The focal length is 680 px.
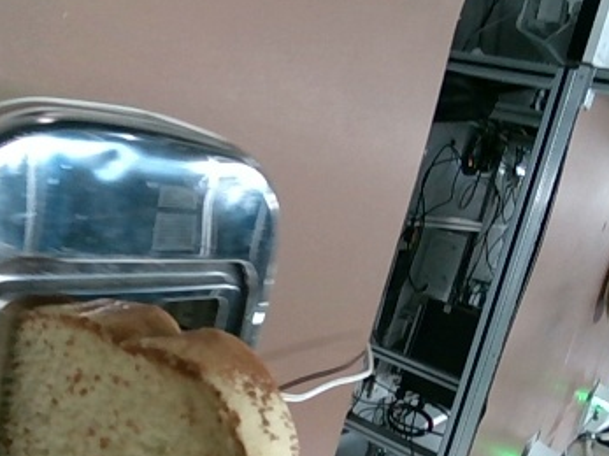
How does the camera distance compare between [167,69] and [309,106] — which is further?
[309,106]

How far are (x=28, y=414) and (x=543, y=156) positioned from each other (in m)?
1.25

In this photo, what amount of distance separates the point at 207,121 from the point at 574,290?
147.7cm

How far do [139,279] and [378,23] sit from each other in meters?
0.48

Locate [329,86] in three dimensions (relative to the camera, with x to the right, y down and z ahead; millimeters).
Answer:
(21, -120, 595)

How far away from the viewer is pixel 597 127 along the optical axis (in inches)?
56.28

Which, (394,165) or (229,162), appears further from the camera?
(394,165)

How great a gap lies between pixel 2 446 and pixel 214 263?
0.299 ft

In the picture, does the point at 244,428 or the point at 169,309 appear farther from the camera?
the point at 169,309

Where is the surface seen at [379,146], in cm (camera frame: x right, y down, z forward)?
(7.6, -8.1, 69.8)

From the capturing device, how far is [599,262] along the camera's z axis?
6.206 feet

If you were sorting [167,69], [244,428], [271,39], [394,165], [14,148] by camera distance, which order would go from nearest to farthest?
[244,428] → [14,148] → [167,69] → [271,39] → [394,165]

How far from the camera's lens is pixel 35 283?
0.18 m

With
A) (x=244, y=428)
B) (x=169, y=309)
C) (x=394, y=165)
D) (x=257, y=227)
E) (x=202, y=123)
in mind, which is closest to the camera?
(x=244, y=428)

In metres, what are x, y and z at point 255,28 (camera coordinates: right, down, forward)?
(-0.035, -0.142, 0.500)

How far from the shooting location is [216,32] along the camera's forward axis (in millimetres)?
469

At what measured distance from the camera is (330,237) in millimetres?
664

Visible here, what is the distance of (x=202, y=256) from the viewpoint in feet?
0.76

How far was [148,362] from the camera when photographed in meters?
0.15

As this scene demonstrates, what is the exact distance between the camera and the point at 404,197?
0.78 m

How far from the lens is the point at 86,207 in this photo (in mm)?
187

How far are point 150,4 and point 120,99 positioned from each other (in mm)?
59

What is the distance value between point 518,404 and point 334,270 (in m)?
1.08
